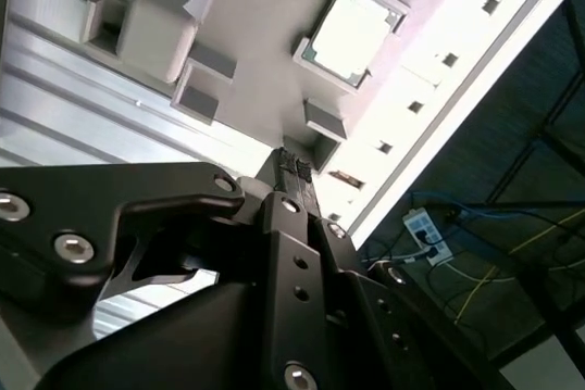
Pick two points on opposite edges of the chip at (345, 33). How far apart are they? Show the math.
Actual size ≈ 4.2 cm
Edge pixels: (324, 20), (375, 52)
Apparent size = √((375 − 324)² + (52 − 20)²) = 60 px
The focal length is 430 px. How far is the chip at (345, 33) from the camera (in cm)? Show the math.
Depth = focal length × actual size ÷ apparent size = 430 × 4.2 ÷ 60 = 30.1 cm
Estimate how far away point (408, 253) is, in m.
1.465
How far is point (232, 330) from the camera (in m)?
0.083
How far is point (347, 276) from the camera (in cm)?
11.1
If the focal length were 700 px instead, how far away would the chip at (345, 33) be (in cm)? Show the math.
Depth = focal length × actual size ÷ apparent size = 700 × 4.2 ÷ 60 = 49.0 cm
